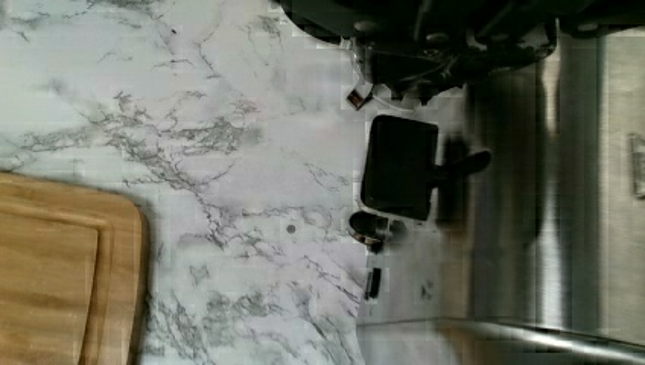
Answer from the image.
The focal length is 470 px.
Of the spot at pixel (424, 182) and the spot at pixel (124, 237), the spot at pixel (124, 237) is lower.
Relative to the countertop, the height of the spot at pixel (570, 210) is 18.4 cm.
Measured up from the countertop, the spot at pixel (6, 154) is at 0.0 cm.
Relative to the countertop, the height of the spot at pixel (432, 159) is 15.3 cm.
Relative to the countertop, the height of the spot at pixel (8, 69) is 0.0 cm.
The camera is 31.1 cm above the countertop.
